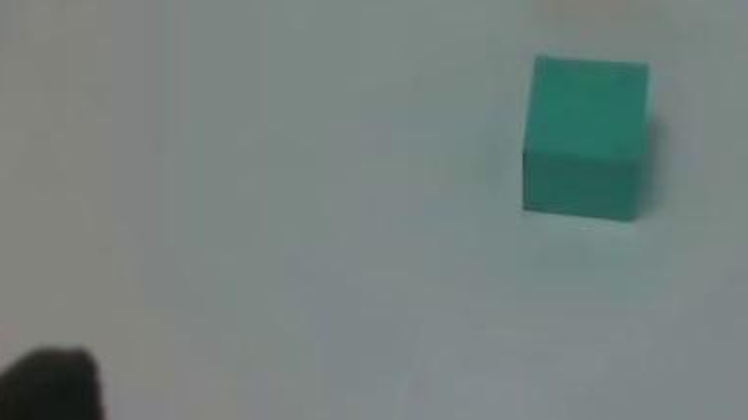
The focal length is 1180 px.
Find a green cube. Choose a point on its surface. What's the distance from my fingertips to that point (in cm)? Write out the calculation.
Where the fingertips would meet: at (514, 388), depth ≈ 12.0 cm
Green cube: at (587, 105), depth ≈ 39.7 cm
Forward = object depth − fingertip depth = 39.7 − 12.0 = 27.7 cm
Right of the fingertips ≈ 3.0 cm
Down from the fingertips ≈ -2.6 cm
Straight-line distance = √(forward² + right² + down²) = √(27.7² + 3.0² + (-2.6)²) = 28.0 cm
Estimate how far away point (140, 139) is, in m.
0.439
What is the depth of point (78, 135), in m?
0.441
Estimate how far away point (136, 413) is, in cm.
37.4
